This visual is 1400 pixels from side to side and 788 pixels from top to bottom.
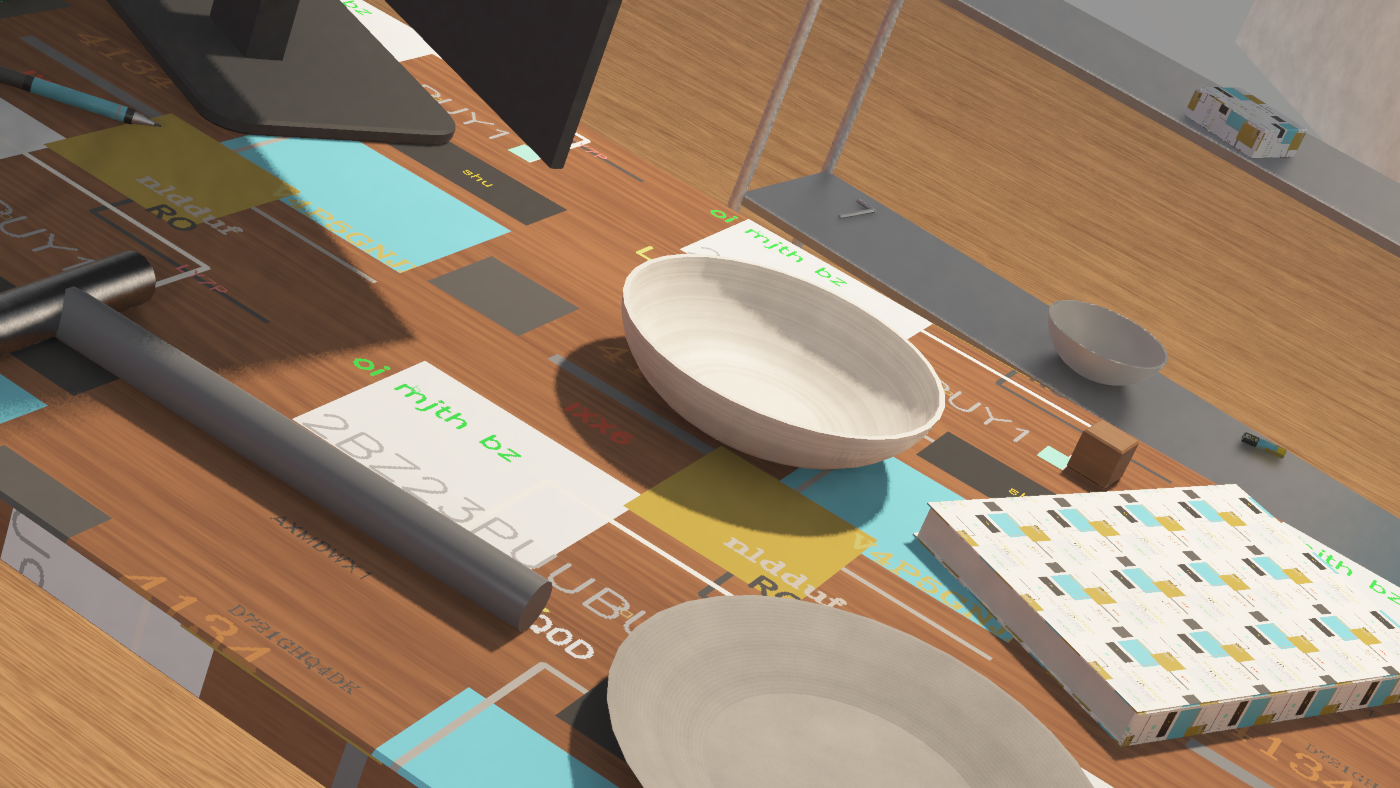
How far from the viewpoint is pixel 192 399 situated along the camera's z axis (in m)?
1.04

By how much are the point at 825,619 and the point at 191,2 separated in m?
0.64

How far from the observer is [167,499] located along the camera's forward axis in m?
1.00

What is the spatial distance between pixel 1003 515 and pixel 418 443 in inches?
12.16

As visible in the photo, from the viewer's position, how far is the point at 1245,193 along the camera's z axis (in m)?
5.05

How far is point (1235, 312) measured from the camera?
4.40 metres

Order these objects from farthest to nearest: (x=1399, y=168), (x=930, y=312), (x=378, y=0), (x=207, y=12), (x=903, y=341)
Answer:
1. (x=1399, y=168)
2. (x=378, y=0)
3. (x=930, y=312)
4. (x=207, y=12)
5. (x=903, y=341)

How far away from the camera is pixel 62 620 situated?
95.02 inches

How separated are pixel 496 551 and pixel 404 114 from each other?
1.583ft

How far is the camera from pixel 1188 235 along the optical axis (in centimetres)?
468.6

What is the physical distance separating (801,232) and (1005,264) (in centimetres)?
186.0

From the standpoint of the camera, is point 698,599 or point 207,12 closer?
point 698,599

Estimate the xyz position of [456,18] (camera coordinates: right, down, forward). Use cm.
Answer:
(-13.2, -20.4, 127.2)

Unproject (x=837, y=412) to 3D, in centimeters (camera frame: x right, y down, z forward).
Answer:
(7.5, 1.0, 127.9)

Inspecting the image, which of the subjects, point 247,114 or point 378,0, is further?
point 378,0

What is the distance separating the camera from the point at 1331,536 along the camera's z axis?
220.5cm

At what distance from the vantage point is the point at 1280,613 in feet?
4.01
